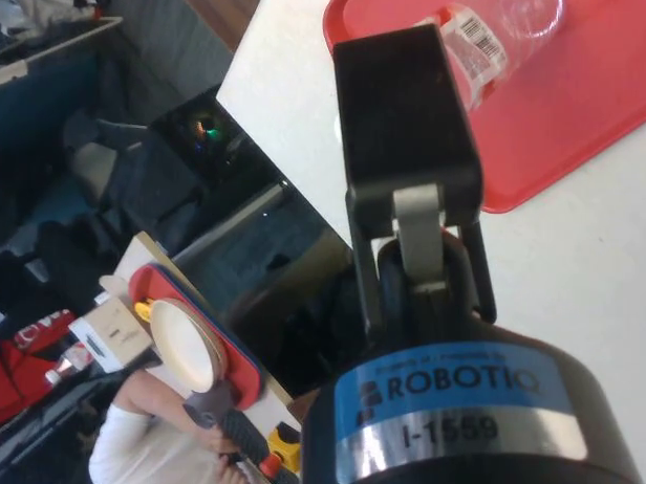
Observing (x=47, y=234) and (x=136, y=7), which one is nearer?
(x=136, y=7)

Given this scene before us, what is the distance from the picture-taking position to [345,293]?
2185 millimetres

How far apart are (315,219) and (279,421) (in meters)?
0.90

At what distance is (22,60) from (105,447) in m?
1.27

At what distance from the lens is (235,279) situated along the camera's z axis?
9.265 ft

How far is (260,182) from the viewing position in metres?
1.87

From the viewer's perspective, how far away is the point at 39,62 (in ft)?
7.09

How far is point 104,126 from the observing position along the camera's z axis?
2.78 metres

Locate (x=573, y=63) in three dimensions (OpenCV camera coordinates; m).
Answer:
(0.195, -0.139, 0.503)

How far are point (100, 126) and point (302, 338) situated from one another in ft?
4.60

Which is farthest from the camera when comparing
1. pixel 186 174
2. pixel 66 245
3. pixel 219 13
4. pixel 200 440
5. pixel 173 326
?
pixel 66 245

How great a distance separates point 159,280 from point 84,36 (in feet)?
4.15

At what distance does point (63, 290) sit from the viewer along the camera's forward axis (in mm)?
2959

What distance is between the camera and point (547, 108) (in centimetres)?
53.6

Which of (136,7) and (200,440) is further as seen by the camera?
(136,7)

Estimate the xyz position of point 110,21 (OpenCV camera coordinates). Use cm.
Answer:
(-75.3, -78.3, 229.2)

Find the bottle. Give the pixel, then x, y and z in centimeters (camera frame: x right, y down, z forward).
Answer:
(498,23), at (12.0, -14.9, 44.0)

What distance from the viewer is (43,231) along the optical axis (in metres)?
2.83

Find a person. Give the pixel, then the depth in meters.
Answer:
(143, 454), 1.861 meters
